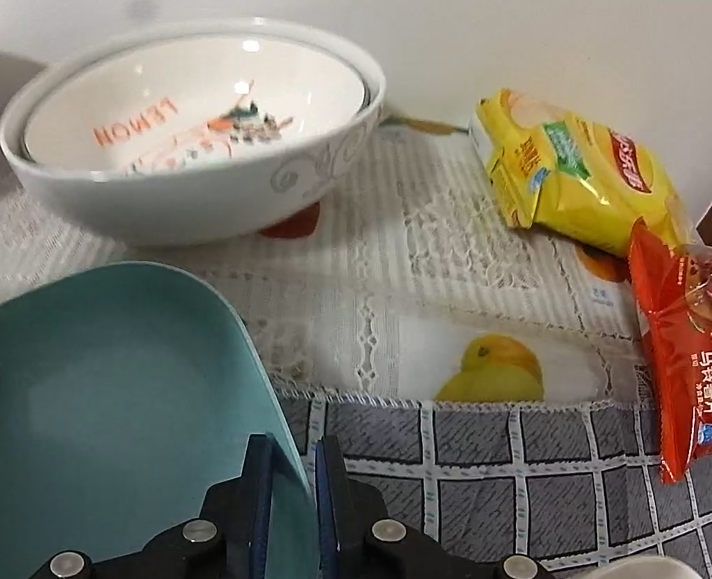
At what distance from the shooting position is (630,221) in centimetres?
22.5

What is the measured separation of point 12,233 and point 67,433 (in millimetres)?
145

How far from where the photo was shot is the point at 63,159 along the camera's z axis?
0.18 metres

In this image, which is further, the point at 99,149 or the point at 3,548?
the point at 99,149

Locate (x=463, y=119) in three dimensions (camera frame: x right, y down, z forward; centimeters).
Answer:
(9.0, -13.9, 32.4)

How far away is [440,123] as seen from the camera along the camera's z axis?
1.048 feet

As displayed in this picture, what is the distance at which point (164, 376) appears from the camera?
13.1 centimetres

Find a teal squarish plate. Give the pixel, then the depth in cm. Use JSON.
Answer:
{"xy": [90, 422], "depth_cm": 12.2}

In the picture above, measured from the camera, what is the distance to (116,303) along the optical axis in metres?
0.13

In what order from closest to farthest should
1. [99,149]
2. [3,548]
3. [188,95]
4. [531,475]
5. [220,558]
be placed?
[220,558], [3,548], [531,475], [99,149], [188,95]

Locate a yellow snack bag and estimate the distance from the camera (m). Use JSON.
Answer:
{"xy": [577, 172], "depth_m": 0.216}

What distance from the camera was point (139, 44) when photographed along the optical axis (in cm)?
22.8

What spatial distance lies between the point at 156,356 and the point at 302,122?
168mm

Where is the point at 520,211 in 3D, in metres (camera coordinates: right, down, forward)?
(0.091, -0.044, 0.222)

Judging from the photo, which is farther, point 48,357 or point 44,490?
point 48,357

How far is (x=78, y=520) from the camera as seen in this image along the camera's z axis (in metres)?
0.10

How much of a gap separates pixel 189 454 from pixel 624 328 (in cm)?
23.4

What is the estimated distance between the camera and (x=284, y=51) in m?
0.24

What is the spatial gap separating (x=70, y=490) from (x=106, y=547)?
2.4 centimetres
